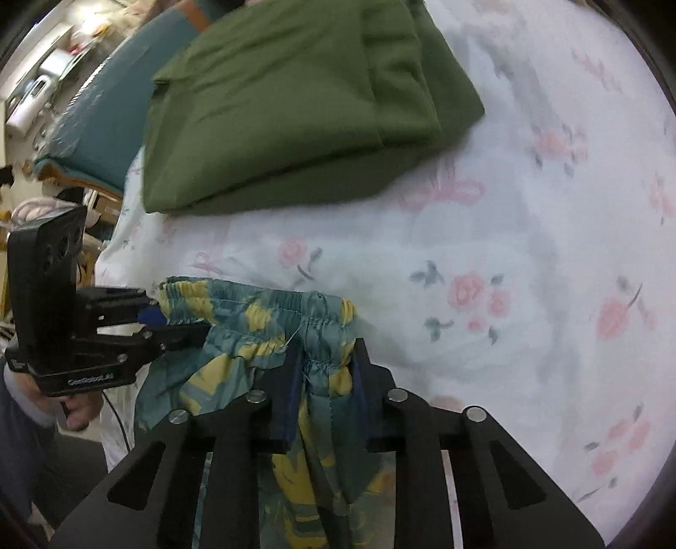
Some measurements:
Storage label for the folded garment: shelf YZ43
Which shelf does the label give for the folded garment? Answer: The label gives shelf YZ43.
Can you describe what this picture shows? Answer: A wide-angle view shows black gripper jaws at a patterned green and yellow garment with a gathered edge on a floral sheet, with another hand-held gripper on the left and a folded green cloth above.
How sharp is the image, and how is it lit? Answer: The image is a bit soft and grainy, with fairly even, muted lighting.
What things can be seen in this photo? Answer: In view are a folded green cloth, a green and yellow patterned garment, a white floral sheet, two black grippers, part of a person's hand and a blue-green upholstered piece of furniture.
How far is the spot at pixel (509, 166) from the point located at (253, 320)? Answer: 155mm
